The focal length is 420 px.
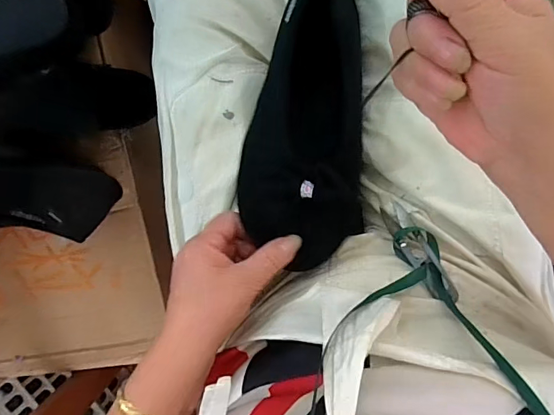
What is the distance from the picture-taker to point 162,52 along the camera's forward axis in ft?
1.30

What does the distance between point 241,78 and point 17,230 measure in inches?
15.20

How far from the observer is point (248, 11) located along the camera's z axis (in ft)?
1.32

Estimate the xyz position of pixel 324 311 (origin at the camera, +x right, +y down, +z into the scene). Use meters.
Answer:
(0.033, 0.069, 0.293)

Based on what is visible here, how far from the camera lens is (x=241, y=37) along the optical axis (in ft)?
1.28

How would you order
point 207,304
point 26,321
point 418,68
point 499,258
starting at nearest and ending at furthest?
1. point 418,68
2. point 207,304
3. point 499,258
4. point 26,321

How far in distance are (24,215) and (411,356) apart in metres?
0.46

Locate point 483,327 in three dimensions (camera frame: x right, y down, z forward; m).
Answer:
(0.142, 0.082, 0.291)

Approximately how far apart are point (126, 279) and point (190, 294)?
29.9 cm

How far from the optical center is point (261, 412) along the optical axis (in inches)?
9.58

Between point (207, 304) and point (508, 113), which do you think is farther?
point (207, 304)

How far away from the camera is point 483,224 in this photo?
1.200 feet

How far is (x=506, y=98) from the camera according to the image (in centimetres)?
18.3

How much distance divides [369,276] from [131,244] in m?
0.36

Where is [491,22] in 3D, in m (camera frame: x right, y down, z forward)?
(0.092, -0.079, 0.170)

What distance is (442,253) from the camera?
360 mm

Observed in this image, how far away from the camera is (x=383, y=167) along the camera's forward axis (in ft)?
1.25

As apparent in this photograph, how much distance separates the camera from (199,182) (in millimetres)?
404

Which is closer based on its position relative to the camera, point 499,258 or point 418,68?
point 418,68

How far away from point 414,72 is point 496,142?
55 millimetres

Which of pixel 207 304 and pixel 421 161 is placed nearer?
pixel 207 304

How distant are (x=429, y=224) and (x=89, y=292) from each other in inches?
17.90

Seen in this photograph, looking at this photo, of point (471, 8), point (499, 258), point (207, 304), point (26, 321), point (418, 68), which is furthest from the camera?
point (26, 321)
